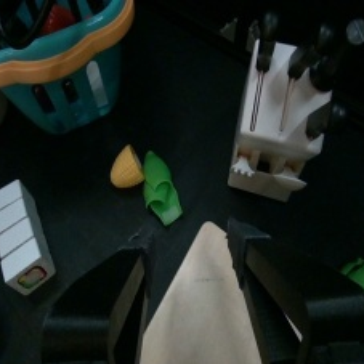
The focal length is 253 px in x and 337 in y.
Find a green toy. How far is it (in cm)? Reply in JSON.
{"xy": [154, 180], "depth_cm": 30.0}
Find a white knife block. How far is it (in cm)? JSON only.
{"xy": [279, 122], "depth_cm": 21.9}
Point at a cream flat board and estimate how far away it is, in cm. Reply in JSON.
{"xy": [209, 329], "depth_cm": 15.7}
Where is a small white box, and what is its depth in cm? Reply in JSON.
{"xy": [18, 238], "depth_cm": 26.3}
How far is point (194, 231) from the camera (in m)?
0.300
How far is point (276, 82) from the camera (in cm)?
21.5
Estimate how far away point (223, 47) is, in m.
0.412
